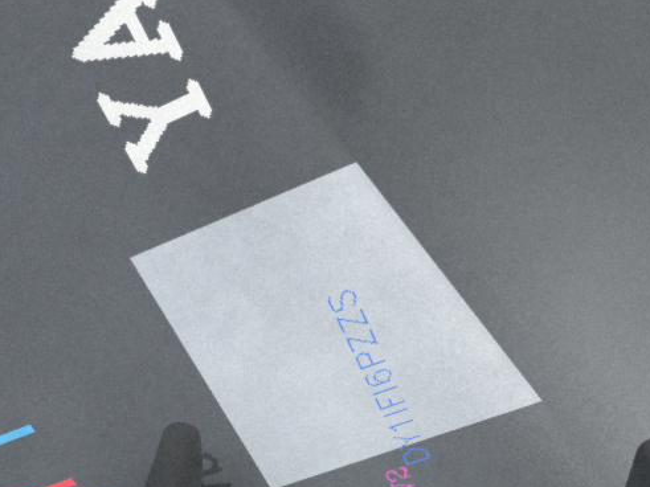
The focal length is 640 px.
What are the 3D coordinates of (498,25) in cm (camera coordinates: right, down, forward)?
(2.9, -3.7, 11.1)

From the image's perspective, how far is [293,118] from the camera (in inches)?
4.59

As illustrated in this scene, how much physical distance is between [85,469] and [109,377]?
0.091 feet

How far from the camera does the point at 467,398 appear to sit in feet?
0.47

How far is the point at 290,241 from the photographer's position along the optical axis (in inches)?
4.97

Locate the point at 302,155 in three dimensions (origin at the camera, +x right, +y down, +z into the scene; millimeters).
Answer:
(-4, -16, 119)

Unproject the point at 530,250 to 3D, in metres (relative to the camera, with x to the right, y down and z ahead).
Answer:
(0.040, 0.001, 0.128)

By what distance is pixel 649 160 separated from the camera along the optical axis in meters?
0.12

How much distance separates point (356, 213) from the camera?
0.12 metres

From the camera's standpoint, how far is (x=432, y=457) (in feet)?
0.49

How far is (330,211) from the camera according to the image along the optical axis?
124mm

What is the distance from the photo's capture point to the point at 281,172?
121mm

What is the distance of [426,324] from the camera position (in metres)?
0.14
